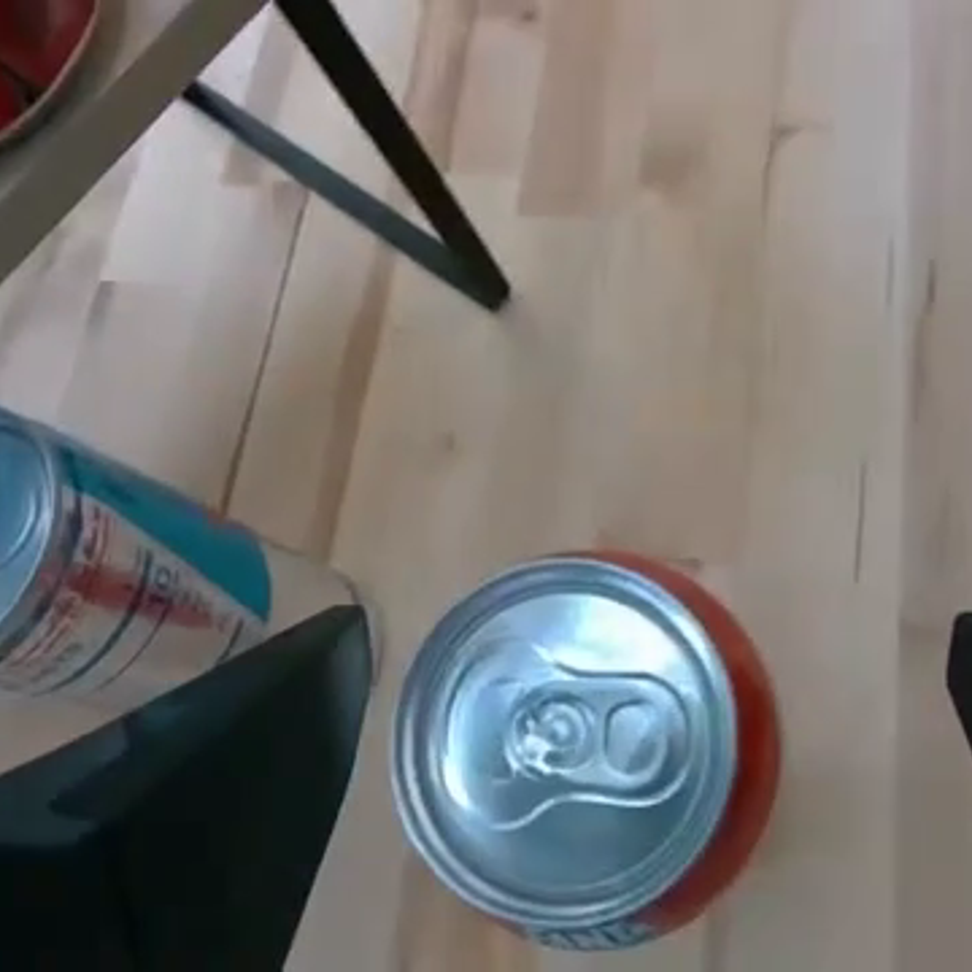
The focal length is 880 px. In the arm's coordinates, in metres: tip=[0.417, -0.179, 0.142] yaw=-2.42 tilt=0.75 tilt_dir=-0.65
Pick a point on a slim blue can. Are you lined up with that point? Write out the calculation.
Slim blue can: pixel (12, 562)
Spot straight below the gripper: (677, 673)
Offset right in the picture ≈ -0.112 m
Offset up in the picture ≈ 0.021 m
Picture right, in the arm's axes = (cos(yaw), sin(yaw)) = (cos(-2.42), sin(-2.42)) = (-0.751, -0.661)
Picture up, in the arm's axes = (-sin(yaw), cos(yaw)) = (0.661, -0.751)
Move = offset right × picture right + offset up × picture up = -0.112 × (-0.751, -0.661) + 0.021 × (0.661, -0.751) = (0.098, 0.058) m
Target = tip + move = (0.417, -0.179) + (0.098, 0.058) = (0.515, -0.121) m
Length of the move = √(0.098² + 0.058²) = 0.114 m
Lined up (within 0.02 m)? 0.114 ≥ 0.02, so no
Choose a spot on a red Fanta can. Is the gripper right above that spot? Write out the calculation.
Red Fanta can: pixel (581, 751)
Spot straight below the gripper: (677, 673)
Offset right in the picture ≈ -0.015 m
Offset up in the picture ≈ -0.011 m
Picture right, in the arm's axes = (cos(yaw), sin(yaw)) = (cos(-2.42), sin(-2.42)) = (-0.751, -0.661)
Picture up, in the arm's axes = (-sin(yaw), cos(yaw)) = (0.661, -0.751)
Move = offset right × picture right + offset up × picture up = -0.015 × (-0.751, -0.661) + (-0.011) × (0.661, -0.751) = (0.004, 0.018) m
Target = tip + move = (0.417, -0.179) + (0.004, 0.018) = (0.421, -0.161) m
Length of the move = √(0.004² + 0.018²) = 0.018 m
Lined up (within 0.02 m)? 0.018 < 0.02, so yes
